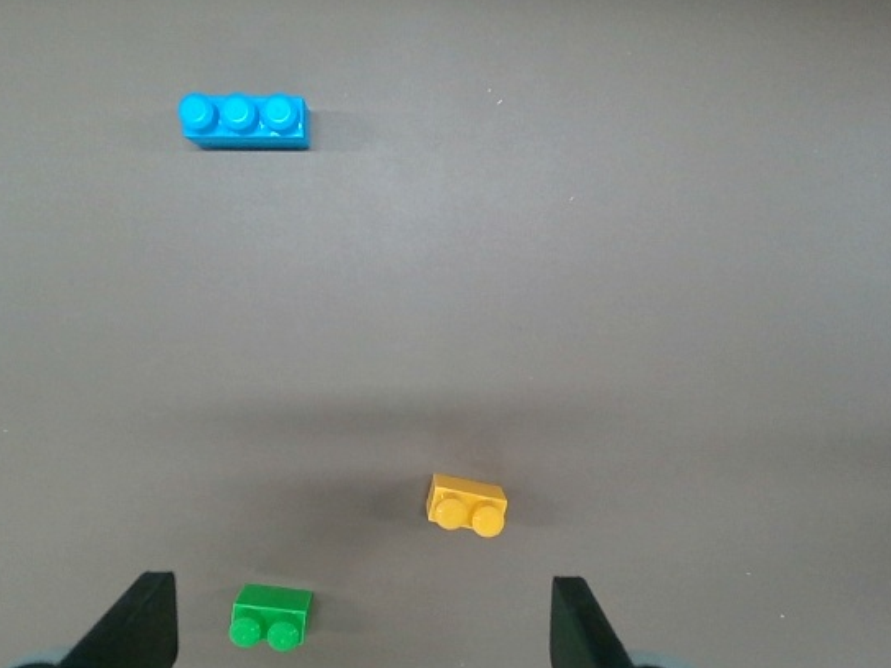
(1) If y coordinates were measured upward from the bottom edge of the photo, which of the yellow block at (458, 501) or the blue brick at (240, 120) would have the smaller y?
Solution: the yellow block
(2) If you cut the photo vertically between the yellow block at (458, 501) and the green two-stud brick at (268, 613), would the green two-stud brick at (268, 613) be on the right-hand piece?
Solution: no
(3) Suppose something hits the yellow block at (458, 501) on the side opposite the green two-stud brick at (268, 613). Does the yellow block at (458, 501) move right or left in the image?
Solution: left
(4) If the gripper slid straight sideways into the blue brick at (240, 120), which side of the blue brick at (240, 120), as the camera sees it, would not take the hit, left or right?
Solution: left
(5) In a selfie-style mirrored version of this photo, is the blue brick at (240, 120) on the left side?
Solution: no
